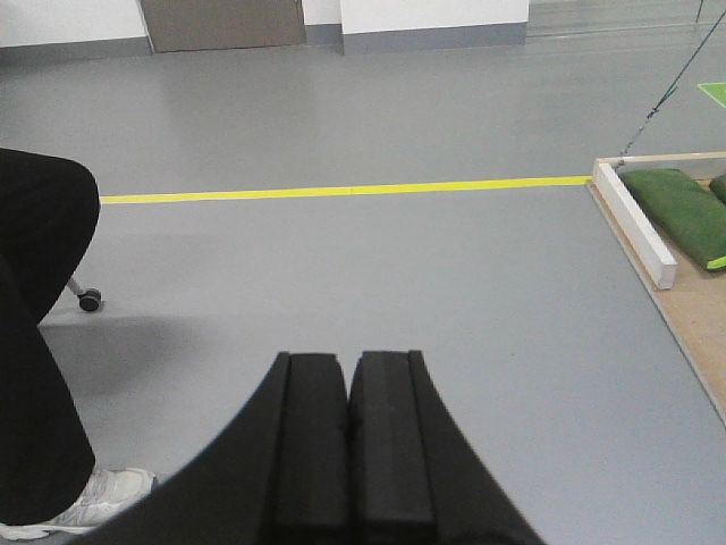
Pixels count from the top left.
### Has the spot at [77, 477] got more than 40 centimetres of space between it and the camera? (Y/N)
Y

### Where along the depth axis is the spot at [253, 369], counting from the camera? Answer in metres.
That's 1.261 metres.

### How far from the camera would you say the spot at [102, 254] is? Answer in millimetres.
The camera is 1689 millimetres from the spot at [102, 254].

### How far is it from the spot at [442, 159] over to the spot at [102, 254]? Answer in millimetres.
Just about 1158 millimetres.

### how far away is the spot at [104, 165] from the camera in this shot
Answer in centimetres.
That's 219.3 centimetres.

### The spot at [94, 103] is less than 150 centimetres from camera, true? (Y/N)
N

